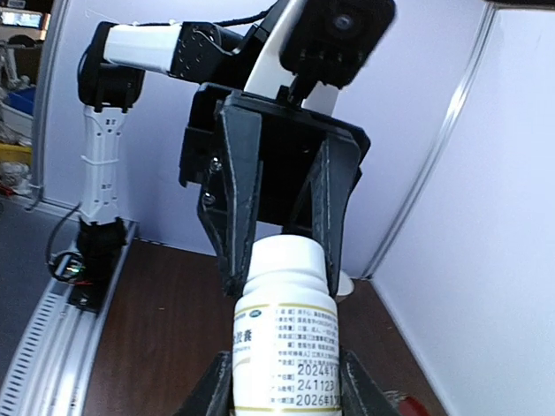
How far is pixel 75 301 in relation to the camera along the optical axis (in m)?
0.44

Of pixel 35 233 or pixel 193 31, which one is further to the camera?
pixel 35 233

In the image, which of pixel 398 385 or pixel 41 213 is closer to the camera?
pixel 398 385

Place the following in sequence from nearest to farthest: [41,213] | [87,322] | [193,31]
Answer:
[193,31]
[87,322]
[41,213]

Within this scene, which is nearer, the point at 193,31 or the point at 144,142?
the point at 193,31

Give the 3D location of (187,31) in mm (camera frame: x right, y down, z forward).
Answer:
(-83, -162, 234)

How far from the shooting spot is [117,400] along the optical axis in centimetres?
33.5

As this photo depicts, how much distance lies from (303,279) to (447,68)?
836 millimetres

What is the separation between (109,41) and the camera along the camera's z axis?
12.50 inches

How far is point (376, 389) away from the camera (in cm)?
6.6

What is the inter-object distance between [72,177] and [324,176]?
0.73 metres

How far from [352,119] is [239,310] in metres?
0.69

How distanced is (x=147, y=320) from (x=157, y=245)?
9.21 inches

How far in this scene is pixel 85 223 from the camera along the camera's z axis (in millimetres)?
434

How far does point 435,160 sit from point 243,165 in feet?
2.69

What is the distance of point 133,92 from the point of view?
1.318 ft

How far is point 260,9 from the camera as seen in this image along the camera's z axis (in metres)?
0.54

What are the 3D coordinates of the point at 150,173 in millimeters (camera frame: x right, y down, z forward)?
(-303, -82, 670)

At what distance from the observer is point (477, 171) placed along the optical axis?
63.8cm

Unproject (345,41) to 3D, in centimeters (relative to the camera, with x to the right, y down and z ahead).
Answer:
(2.7, -6.7, 10.5)

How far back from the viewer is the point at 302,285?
88 mm

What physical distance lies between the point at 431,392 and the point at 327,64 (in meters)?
0.73

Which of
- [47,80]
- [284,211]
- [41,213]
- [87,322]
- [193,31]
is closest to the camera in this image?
[284,211]
